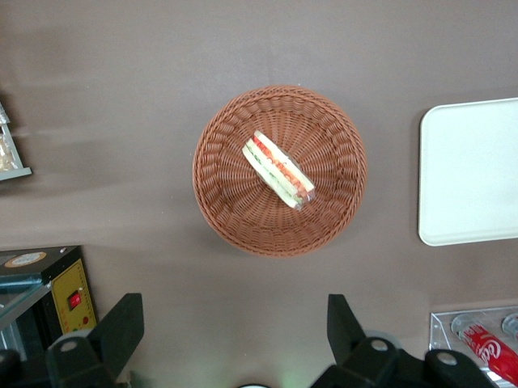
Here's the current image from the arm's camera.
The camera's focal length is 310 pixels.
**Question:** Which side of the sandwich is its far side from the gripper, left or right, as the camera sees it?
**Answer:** right

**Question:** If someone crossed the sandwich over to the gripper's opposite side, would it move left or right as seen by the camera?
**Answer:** left

